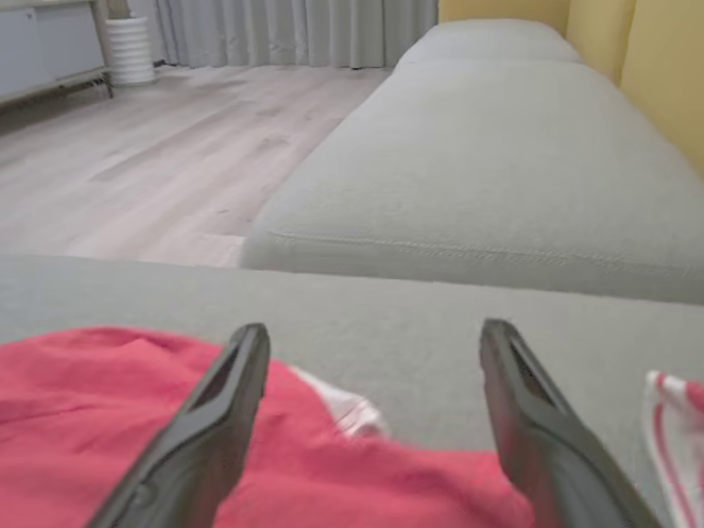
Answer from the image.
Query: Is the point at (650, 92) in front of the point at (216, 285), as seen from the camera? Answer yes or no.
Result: no
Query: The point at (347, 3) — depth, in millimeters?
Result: approx. 3319 millimeters
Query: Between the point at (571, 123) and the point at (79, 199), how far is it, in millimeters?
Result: approx. 1400 millimeters
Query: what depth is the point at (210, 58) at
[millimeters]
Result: approx. 3701 millimeters
